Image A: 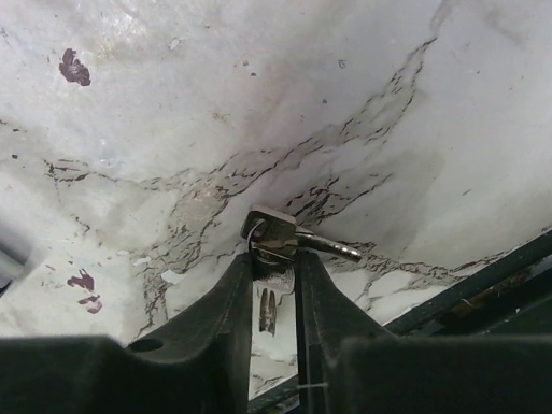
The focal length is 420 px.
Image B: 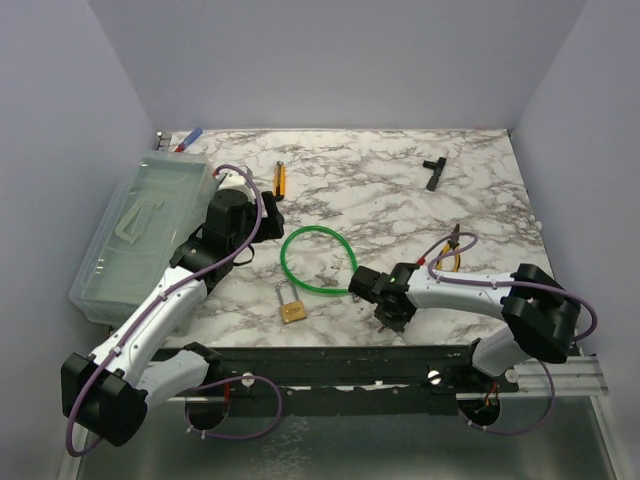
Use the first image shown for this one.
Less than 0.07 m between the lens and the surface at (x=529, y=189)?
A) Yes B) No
B
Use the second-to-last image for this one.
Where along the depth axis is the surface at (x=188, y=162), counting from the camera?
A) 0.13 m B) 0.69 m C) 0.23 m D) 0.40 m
A
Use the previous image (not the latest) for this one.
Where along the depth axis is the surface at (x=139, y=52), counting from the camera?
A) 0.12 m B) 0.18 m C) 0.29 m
A
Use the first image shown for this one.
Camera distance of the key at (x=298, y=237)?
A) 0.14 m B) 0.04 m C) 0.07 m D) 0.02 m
A
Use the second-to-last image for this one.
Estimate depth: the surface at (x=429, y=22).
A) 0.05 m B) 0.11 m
B
